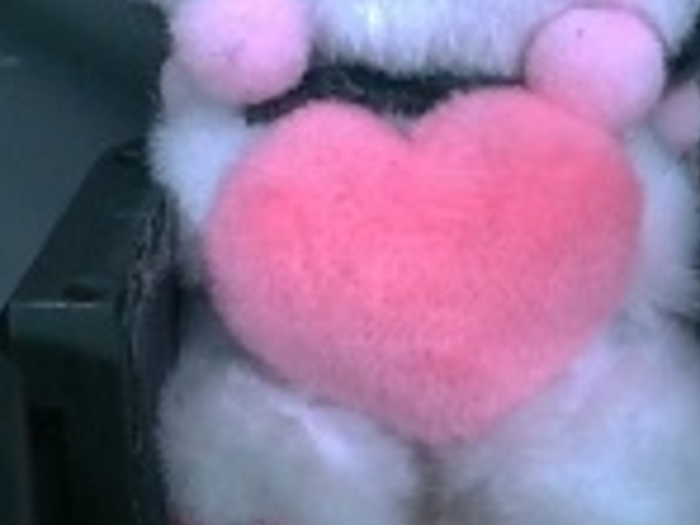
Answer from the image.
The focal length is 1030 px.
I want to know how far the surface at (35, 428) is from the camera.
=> 72 millimeters
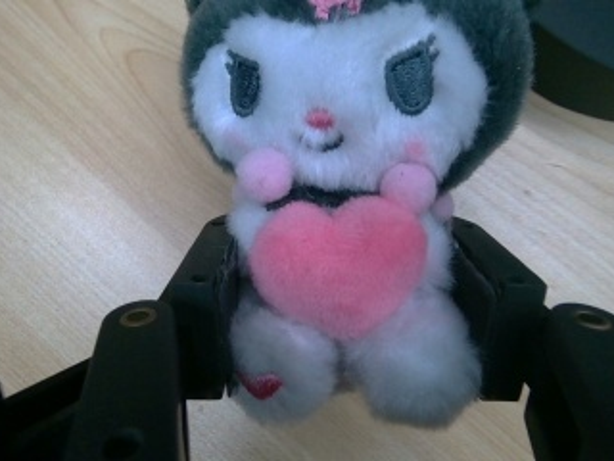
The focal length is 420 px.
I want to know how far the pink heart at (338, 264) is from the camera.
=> 63 millimeters
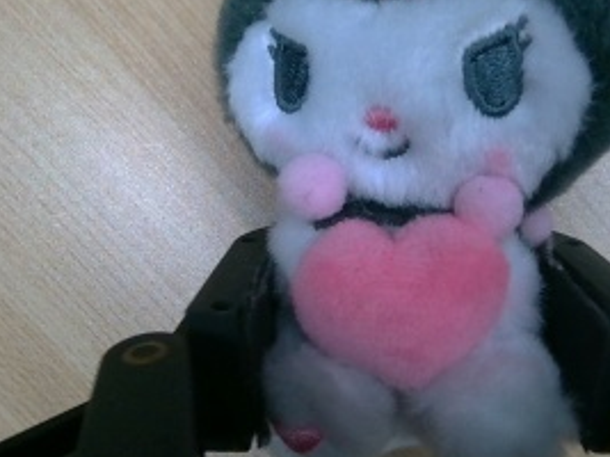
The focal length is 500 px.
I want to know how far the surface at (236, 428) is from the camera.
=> 73 millimeters
